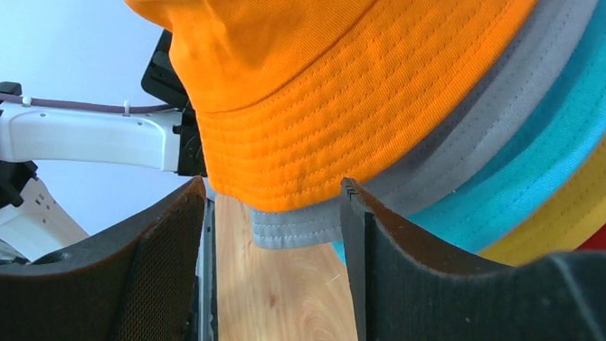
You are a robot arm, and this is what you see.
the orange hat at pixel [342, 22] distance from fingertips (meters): 0.072
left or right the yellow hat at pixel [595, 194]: right
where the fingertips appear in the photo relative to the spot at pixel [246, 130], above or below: below
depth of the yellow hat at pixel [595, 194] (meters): 0.171
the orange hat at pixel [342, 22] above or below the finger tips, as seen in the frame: above
